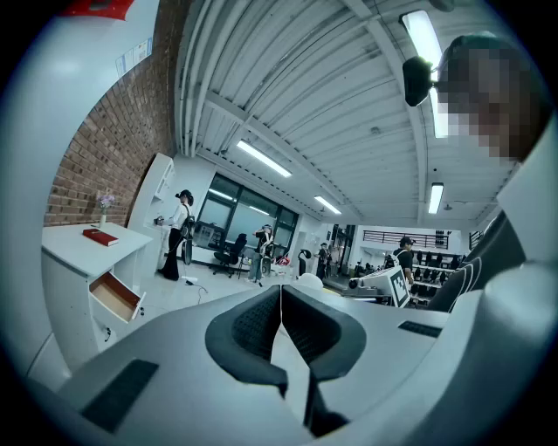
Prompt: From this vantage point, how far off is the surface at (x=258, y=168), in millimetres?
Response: 3655mm

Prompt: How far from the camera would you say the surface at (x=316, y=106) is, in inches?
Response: 56.8in

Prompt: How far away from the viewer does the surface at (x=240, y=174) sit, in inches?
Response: 151.3in

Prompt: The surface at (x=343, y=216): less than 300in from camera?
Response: yes

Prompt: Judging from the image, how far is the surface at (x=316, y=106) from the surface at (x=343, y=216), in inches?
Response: 160.4in

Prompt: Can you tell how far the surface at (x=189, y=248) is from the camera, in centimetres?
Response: 212.9cm

